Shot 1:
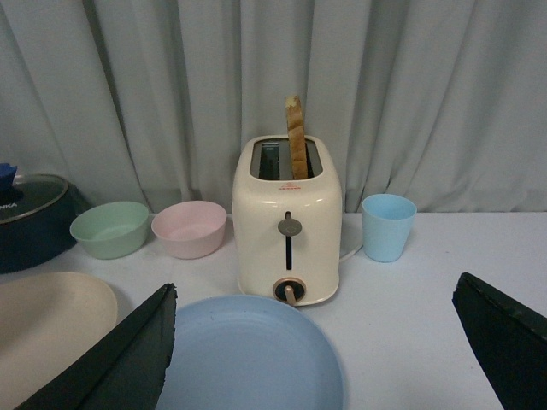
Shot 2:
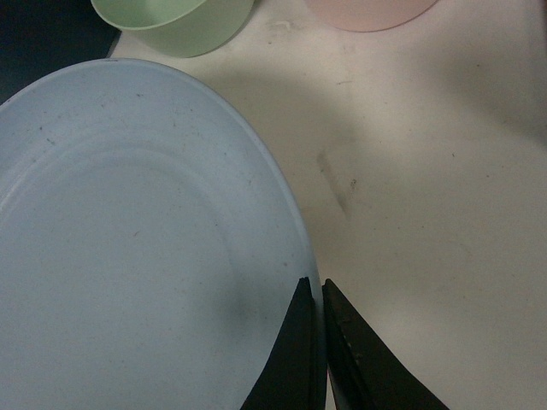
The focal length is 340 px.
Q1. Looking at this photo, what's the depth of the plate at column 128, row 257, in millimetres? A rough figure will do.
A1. 144mm

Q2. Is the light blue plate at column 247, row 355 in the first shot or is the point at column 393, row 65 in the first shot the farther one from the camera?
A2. the point at column 393, row 65 in the first shot

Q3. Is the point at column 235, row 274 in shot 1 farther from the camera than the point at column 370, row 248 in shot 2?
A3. yes

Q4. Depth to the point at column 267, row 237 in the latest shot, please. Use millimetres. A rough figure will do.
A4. 119mm

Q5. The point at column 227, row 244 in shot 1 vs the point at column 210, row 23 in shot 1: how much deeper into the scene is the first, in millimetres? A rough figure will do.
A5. 120mm

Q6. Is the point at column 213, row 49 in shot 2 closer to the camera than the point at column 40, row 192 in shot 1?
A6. yes

